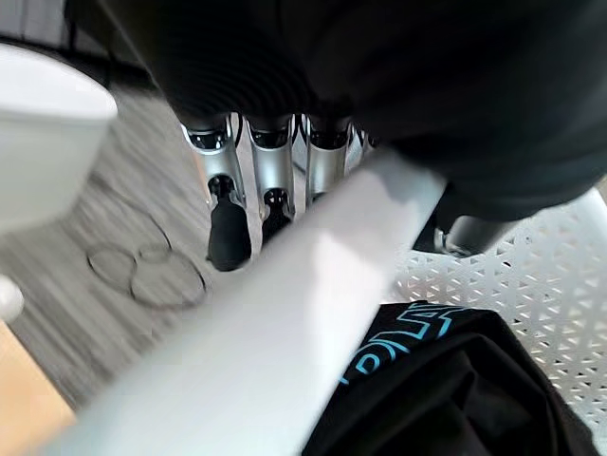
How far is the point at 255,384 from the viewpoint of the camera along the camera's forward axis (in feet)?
0.220

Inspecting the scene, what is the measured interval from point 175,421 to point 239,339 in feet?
0.066

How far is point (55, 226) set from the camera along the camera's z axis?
885 mm

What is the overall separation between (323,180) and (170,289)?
0.932 m

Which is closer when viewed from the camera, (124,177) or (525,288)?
(525,288)

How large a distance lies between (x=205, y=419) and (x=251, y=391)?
11 mm

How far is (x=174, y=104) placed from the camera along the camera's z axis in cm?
7.3

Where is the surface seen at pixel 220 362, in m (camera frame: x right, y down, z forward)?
(-0.021, 0.027, 0.068)

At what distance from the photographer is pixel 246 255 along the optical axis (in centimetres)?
14.9

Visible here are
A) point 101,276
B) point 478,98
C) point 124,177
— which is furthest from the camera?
point 124,177

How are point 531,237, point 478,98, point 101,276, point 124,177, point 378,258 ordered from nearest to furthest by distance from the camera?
1. point 478,98
2. point 378,258
3. point 531,237
4. point 101,276
5. point 124,177

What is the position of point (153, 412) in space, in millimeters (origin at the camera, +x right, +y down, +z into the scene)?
(-33, 35, 62)

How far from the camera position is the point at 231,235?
0.449 feet

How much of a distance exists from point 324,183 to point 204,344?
92 millimetres

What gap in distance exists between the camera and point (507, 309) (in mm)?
247

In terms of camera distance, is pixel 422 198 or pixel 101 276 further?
pixel 101 276

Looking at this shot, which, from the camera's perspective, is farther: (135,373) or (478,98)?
(135,373)

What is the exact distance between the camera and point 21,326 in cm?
68.9

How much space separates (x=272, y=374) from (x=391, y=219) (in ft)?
0.149

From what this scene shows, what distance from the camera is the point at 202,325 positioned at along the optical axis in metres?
0.072

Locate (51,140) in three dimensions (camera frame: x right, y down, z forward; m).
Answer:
(-0.591, -0.240, 0.678)

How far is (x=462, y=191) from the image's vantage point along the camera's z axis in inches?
2.61

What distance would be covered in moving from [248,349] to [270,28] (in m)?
0.065
